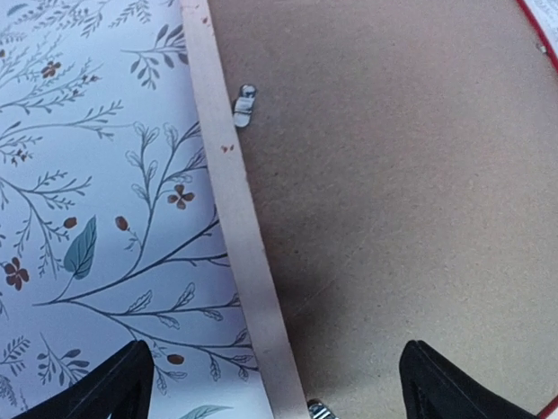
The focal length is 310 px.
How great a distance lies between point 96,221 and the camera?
0.136 meters

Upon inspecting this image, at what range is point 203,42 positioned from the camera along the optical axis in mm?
143

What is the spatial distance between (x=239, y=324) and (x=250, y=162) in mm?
78

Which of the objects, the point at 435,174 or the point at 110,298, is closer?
the point at 110,298

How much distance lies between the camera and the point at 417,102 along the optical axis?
0.167 metres

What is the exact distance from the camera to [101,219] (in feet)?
0.448

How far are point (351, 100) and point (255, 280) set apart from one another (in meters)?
0.110

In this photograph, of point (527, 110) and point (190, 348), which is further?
point (527, 110)

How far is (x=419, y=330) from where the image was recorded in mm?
145

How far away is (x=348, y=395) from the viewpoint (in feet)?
0.446

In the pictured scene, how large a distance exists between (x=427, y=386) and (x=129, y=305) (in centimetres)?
13.1

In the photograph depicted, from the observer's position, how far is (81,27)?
0.149 m

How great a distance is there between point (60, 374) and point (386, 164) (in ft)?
0.702

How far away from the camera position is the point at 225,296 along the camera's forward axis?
139mm

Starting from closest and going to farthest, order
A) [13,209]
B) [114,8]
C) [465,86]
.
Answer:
[13,209] < [114,8] < [465,86]

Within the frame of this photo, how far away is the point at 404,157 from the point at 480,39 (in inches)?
5.85

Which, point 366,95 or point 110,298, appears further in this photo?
point 366,95

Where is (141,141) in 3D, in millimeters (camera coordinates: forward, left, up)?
(144, 71, 35)

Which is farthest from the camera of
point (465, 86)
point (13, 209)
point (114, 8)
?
point (465, 86)

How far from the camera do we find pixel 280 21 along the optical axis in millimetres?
164

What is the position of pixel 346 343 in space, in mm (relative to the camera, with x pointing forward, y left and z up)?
(140, -34, -67)

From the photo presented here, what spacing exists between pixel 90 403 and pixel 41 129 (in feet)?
0.512

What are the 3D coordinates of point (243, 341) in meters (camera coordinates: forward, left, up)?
(0.137, 0.017, -0.063)
